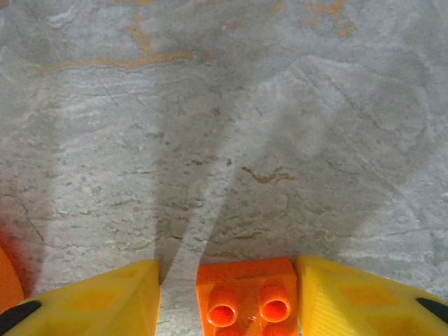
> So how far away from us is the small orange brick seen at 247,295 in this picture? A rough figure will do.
Maybe 3 in.
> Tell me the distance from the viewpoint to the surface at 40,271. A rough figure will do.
That's 4 in.
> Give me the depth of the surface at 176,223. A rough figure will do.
About 3 in from the camera.
